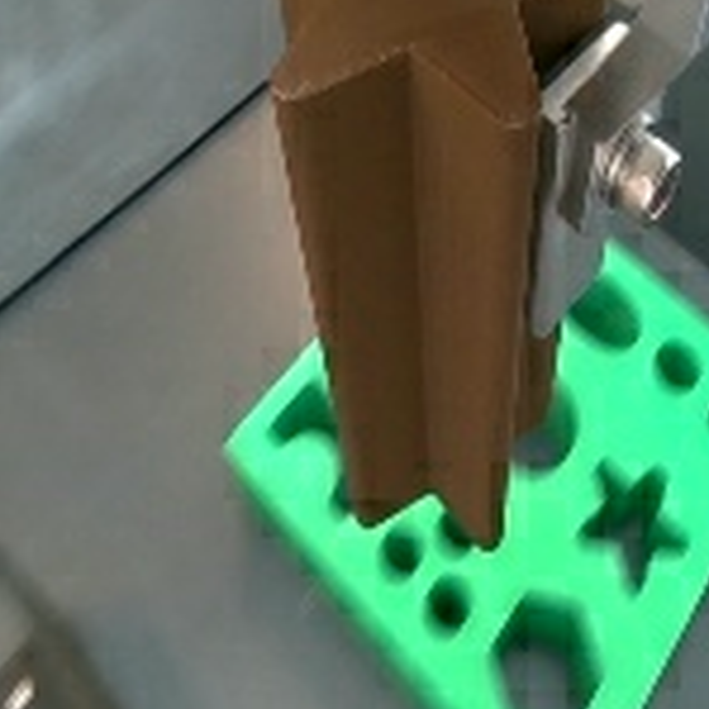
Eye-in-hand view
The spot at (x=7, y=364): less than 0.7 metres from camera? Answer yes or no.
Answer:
yes
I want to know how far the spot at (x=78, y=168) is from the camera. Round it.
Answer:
0.55 metres
